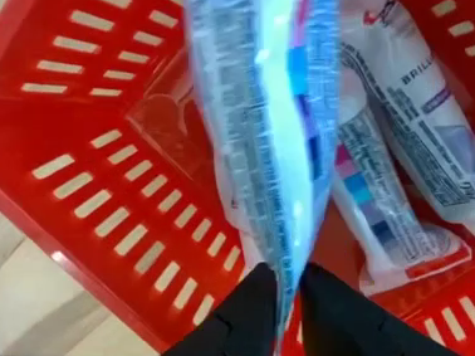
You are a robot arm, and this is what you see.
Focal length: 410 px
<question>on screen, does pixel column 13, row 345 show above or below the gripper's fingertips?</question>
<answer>Below</answer>
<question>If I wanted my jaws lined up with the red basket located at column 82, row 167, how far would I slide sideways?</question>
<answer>6 cm left</answer>
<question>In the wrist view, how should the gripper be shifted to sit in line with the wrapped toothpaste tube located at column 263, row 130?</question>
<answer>1 cm left, 4 cm up</answer>
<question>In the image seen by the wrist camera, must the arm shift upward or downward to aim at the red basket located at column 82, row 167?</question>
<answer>Up</answer>
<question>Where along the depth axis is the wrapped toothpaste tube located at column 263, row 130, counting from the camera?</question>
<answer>~7 cm</answer>
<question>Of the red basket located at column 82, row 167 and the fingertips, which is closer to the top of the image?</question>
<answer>The red basket located at column 82, row 167</answer>
